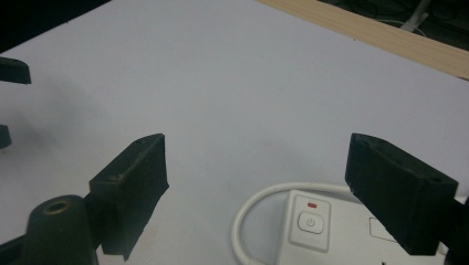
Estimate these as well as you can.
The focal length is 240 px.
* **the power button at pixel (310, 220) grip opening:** 13mm
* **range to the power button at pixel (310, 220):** 178mm
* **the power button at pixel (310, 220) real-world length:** 19mm
